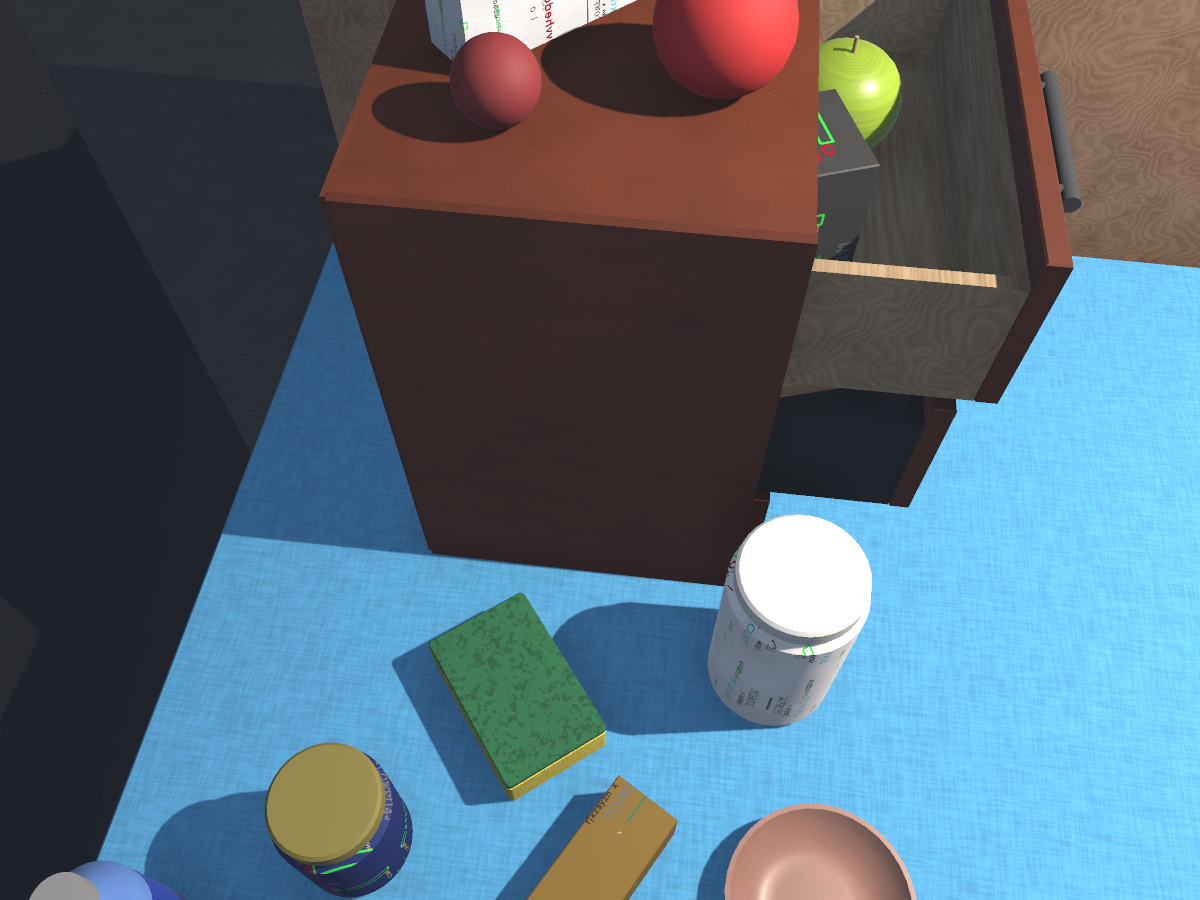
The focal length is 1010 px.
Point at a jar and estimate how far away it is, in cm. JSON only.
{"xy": [338, 819], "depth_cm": 55.2}
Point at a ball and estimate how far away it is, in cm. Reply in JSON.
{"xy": [495, 80], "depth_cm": 45.2}
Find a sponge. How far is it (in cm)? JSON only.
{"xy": [518, 695], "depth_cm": 65.6}
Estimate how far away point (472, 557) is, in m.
0.749
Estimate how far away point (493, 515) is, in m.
0.690
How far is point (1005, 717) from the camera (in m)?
0.684
